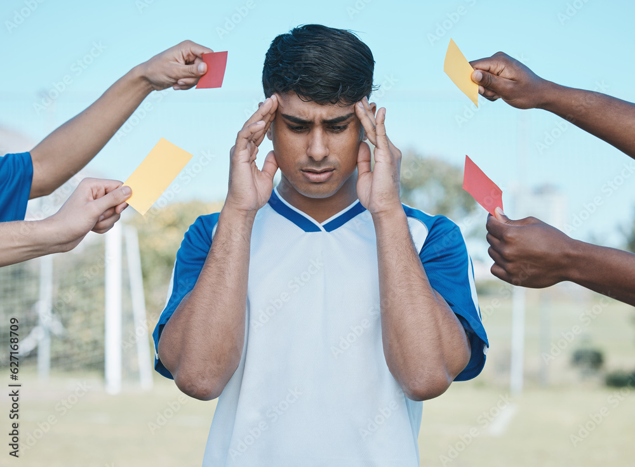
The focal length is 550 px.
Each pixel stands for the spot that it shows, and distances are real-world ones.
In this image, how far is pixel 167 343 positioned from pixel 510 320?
8.96 metres

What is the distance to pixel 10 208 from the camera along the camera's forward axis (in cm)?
242

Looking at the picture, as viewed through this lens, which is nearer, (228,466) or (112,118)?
(228,466)

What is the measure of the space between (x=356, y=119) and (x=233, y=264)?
0.72 meters

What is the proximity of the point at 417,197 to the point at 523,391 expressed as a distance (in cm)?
381

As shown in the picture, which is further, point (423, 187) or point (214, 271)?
point (423, 187)

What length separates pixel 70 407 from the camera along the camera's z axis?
28.1 ft

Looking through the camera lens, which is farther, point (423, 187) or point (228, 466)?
point (423, 187)

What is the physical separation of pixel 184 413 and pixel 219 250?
25.3 feet

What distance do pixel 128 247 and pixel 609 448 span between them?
8.44 metres

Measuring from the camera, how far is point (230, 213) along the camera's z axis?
1.88 meters

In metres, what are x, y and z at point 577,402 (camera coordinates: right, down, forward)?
(4.08, 2.65, 8.68)

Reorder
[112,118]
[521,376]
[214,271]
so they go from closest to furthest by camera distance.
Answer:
[214,271]
[112,118]
[521,376]

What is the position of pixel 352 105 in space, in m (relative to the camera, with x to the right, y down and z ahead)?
(0.13, -0.47, 2.03)

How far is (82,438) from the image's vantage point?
696 cm

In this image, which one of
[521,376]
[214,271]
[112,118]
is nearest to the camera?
[214,271]

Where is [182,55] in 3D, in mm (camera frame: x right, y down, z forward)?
(-535, -706, 2193)

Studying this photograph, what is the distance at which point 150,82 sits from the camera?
2.38 m

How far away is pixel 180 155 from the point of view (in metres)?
1.86

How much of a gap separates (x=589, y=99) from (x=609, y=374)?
8603mm

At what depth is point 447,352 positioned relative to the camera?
176 cm

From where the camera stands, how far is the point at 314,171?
205cm

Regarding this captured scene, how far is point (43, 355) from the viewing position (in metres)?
9.46
